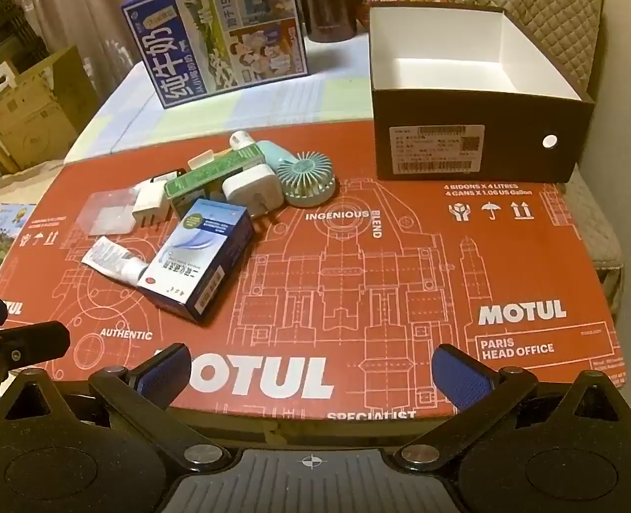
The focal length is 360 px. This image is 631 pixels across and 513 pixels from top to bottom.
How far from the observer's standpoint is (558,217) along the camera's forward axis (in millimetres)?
345

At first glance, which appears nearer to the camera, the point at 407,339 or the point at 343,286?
the point at 407,339

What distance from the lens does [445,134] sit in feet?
1.147

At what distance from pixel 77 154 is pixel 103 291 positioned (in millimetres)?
378

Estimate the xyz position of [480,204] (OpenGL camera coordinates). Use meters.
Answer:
(0.179, 0.057, -0.372)

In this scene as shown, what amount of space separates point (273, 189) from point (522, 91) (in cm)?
42.6

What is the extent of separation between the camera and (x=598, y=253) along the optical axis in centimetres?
65.0

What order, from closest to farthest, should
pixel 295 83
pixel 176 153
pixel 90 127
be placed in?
1. pixel 176 153
2. pixel 295 83
3. pixel 90 127

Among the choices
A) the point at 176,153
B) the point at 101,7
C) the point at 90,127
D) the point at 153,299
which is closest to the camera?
the point at 153,299

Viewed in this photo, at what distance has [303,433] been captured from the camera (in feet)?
0.908

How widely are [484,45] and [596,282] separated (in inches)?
18.69

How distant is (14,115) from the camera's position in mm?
997

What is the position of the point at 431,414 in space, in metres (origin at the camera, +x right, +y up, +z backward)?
(0.088, -0.120, -0.254)

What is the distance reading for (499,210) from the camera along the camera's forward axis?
364 millimetres

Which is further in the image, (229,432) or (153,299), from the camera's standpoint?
(153,299)

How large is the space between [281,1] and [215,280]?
446mm

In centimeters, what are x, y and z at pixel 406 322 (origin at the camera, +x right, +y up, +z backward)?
(7.7, -5.5, -30.5)

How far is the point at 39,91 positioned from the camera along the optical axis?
96.2 centimetres

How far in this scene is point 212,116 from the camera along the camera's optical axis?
562mm

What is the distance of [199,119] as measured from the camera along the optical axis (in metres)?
0.566

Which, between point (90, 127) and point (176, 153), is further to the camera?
point (90, 127)

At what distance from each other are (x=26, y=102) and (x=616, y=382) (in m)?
1.673

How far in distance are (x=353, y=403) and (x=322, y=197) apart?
22.0cm
